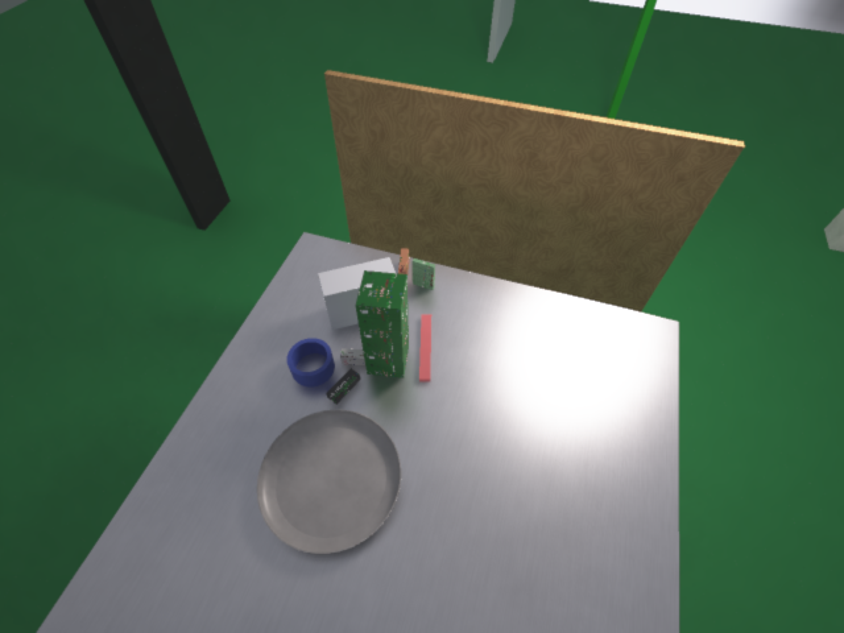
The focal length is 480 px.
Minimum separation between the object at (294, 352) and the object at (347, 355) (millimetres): 16
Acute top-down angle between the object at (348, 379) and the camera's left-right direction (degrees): 53
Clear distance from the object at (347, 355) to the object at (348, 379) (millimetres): 20
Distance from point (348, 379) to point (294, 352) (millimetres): 134
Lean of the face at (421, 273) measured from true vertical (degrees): 0
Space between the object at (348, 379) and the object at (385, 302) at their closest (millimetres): 18
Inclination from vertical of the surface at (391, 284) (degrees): 90
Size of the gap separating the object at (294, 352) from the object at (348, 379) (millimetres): 29
